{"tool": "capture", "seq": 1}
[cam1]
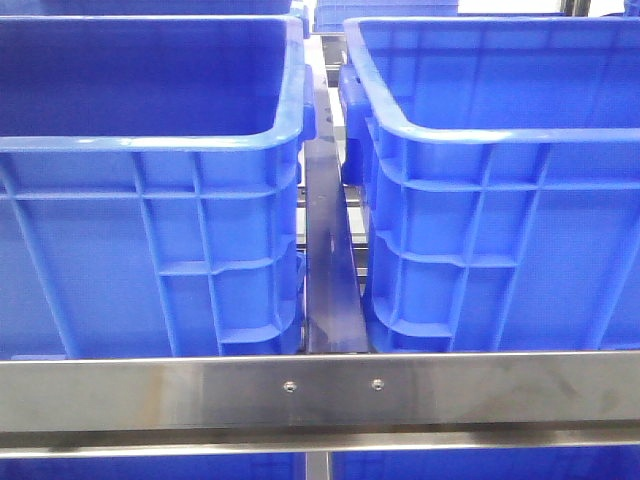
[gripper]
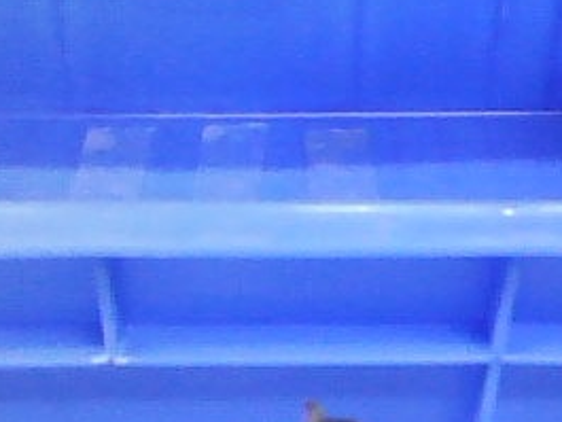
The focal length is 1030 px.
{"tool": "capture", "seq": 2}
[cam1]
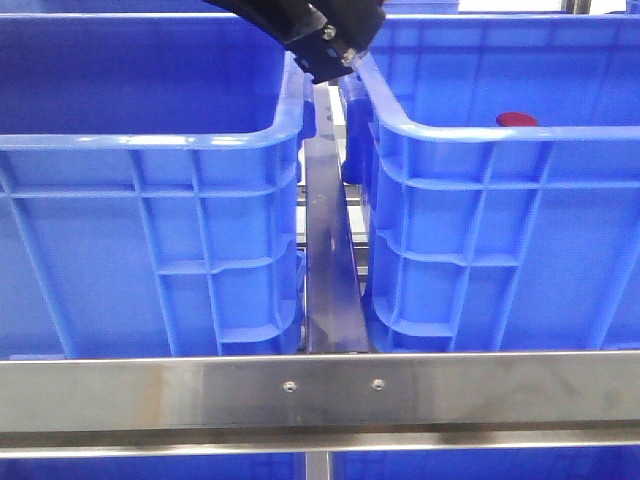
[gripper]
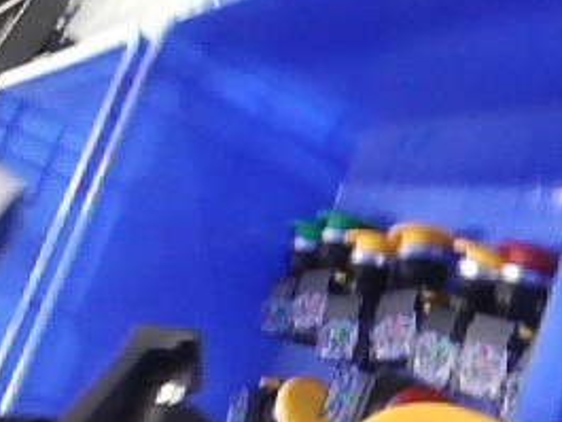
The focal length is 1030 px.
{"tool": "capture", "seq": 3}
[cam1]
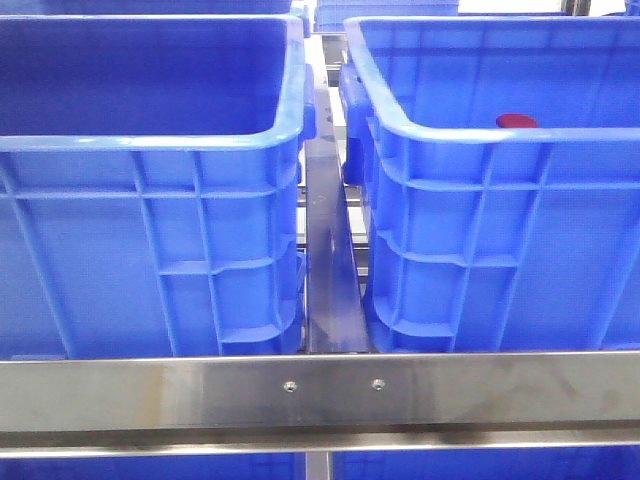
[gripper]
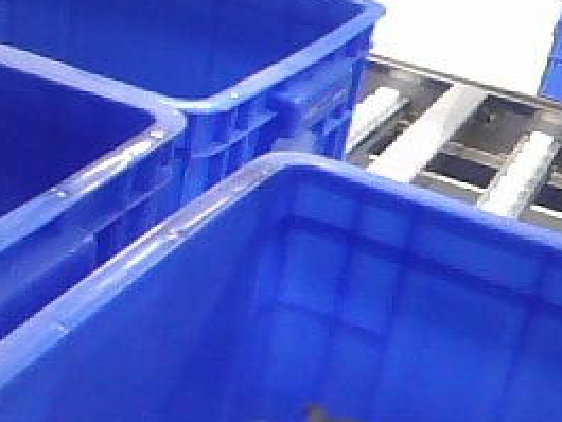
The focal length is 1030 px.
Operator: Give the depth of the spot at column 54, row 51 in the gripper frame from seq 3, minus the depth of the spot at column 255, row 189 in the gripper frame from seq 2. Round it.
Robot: 28 cm
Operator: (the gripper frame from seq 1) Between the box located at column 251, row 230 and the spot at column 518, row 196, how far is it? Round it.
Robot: 29 cm
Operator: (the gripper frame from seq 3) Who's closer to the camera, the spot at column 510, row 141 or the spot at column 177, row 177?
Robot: The spot at column 177, row 177
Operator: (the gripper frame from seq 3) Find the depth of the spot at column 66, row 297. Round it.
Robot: 36 cm
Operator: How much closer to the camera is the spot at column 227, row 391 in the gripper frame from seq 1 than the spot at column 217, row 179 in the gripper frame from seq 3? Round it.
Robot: 37 cm
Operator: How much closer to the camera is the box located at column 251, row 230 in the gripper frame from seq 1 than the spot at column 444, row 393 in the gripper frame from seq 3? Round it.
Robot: 32 cm
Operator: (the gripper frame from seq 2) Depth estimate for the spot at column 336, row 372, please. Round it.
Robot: 56 cm
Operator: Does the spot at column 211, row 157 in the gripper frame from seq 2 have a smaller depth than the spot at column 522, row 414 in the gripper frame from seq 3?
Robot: No
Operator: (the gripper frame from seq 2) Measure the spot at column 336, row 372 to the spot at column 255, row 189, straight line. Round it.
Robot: 13 cm
